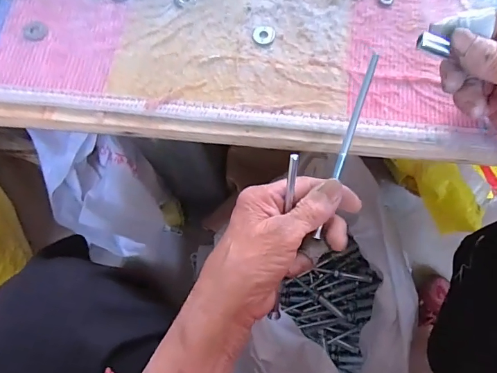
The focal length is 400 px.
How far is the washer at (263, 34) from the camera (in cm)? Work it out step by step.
Edges: (251, 35), (275, 35)
Actual span ≈ 2.1 cm
Span in the image = 275 - 251 = 24 px
Depth = focal length * actual span / span in the image = 400 * 2.1 / 24 = 35.0 cm
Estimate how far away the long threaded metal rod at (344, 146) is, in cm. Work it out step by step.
Edges: (376, 53), (315, 239)
Actual span ≈ 14.7 cm
Span in the image = sqrt((376 - 315)^2 + (239 - 53)^2) = 196 px
Depth = focal length * actual span / span in the image = 400 * 14.7 / 196 = 30.0 cm
